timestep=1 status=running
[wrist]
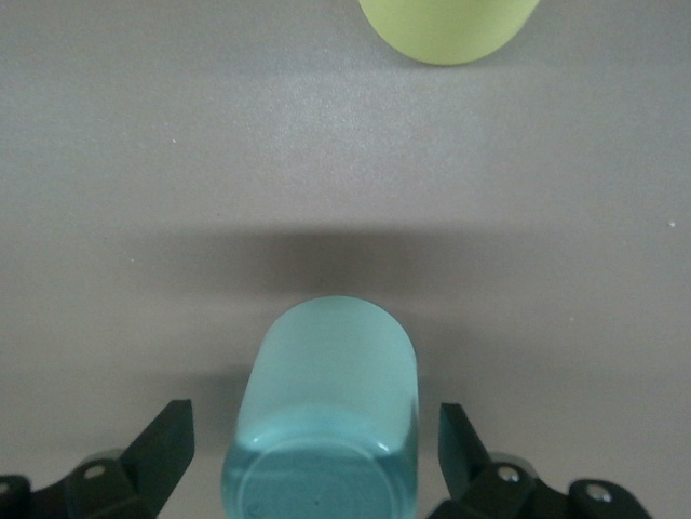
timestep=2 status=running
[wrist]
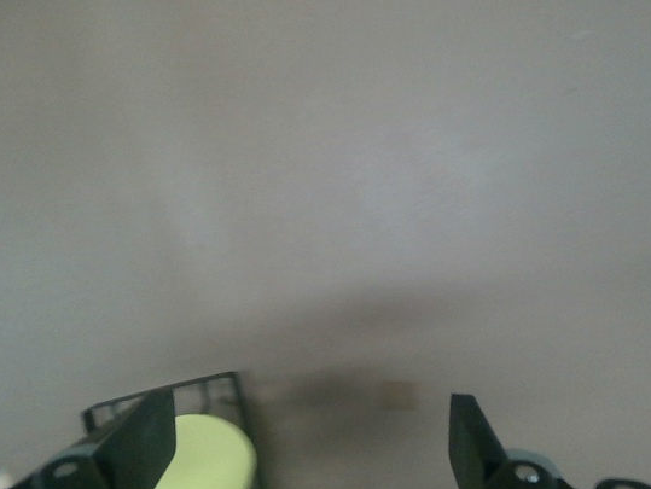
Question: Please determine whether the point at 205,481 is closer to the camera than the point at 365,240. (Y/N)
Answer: Y

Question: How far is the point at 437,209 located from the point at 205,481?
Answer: Close to 25.6 cm.

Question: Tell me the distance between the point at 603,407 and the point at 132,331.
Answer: The distance is about 39.2 cm.

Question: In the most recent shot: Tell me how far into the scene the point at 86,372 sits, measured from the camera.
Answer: Close to 41.1 cm.

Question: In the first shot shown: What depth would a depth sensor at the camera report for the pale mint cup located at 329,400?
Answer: 11.6 cm, roughly.

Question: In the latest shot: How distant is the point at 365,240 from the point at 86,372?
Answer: That's roughly 26.5 cm.

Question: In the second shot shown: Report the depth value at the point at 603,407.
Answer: Approximately 36.2 cm.

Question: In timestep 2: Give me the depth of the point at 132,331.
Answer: About 40.6 cm.

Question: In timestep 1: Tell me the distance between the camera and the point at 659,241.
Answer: 18.1 cm from the camera.

